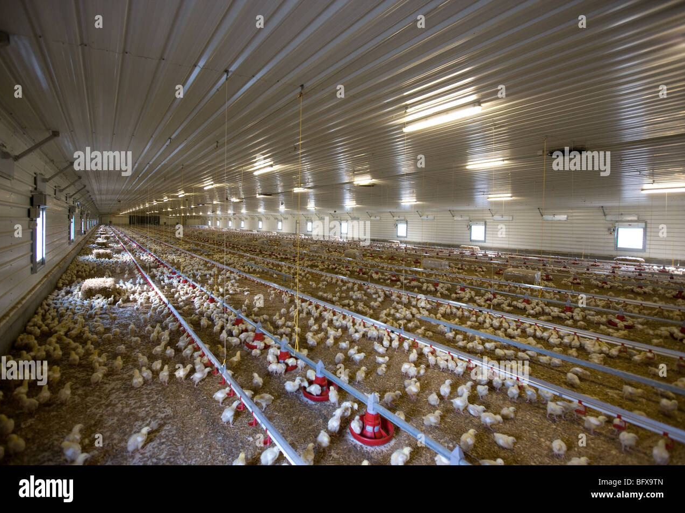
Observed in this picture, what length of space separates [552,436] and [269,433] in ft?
9.45

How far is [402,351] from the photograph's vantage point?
482cm

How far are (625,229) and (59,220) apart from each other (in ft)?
99.5

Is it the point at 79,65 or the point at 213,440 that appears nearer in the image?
the point at 213,440

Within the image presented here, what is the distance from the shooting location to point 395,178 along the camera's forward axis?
12.4 metres

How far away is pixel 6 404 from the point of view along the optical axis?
3.10 metres

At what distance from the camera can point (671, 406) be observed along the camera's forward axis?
3164 mm

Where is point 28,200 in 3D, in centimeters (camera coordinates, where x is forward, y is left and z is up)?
(655, 752, 134)

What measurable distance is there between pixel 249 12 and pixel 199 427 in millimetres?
4412

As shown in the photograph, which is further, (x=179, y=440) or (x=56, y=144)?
(x=56, y=144)

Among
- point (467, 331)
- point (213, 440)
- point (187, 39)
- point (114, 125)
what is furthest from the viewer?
point (114, 125)

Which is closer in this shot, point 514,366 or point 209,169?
point 514,366

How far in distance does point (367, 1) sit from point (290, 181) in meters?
11.5

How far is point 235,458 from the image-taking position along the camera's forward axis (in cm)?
247

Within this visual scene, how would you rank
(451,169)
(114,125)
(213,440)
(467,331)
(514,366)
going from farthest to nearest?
(451,169), (114,125), (467,331), (514,366), (213,440)

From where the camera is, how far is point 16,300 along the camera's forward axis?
5.50 m

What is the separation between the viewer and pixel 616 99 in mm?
4723

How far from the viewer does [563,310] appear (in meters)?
7.37

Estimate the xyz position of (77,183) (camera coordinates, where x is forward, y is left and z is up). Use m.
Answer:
(14.53, 14.06, 3.86)

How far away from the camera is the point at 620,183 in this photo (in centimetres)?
1134

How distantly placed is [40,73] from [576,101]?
28.1 feet

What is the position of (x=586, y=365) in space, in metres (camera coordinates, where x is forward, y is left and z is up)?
(4.04, -3.57, -1.59)

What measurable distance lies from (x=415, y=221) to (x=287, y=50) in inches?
950
